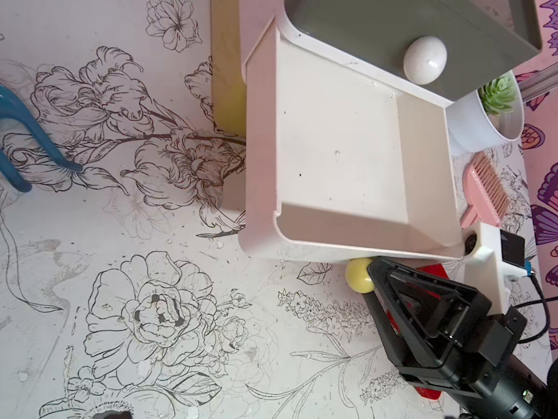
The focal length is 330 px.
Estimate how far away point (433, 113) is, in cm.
30.7
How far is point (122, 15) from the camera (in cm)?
31.2
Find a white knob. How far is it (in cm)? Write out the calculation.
Position in the image: (425, 59)
Edges: (405, 53), (444, 67)
Size in the image = √((444 - 405)² + (67 - 53)²) = 41 px
Real size ≈ 2.9 cm
Depth = focal length · real size / size in the image = 330 · 2.9 / 41 = 23.3 cm
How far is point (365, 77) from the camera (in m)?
0.32
